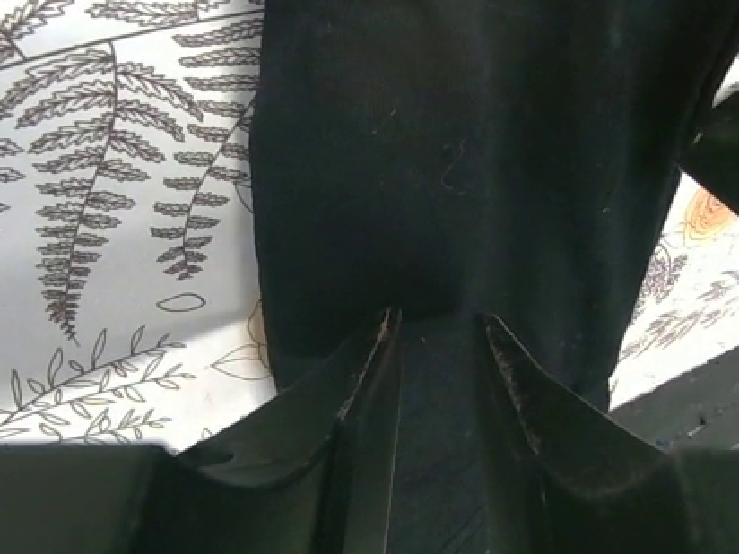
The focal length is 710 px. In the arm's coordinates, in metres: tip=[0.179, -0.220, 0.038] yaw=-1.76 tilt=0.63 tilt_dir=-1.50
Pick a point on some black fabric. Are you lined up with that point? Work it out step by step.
Black fabric: pixel (469, 137)
Spot straight below the gripper: (420, 309)
Gap right in the image ~ 0.012 m
Gap up in the image ~ 0.040 m
Image right, in the arm's axes = (cos(yaw), sin(yaw)) = (cos(-1.76), sin(-1.76)) = (-0.188, -0.982)
Image up, in the arm's axes = (-sin(yaw), cos(yaw)) = (0.982, -0.188)
Move = gap right * image right + gap up * image up = 0.012 * (-0.188, -0.982) + 0.040 * (0.982, -0.188) = (0.037, -0.019) m
New position = tip + move = (0.179, -0.220) + (0.037, -0.019) = (0.216, -0.239) m
Distance to move = sqrt(0.037**2 + (-0.019)**2) = 0.042 m
Lined up (within 0.02 m)? 0.042 >= 0.02, so no
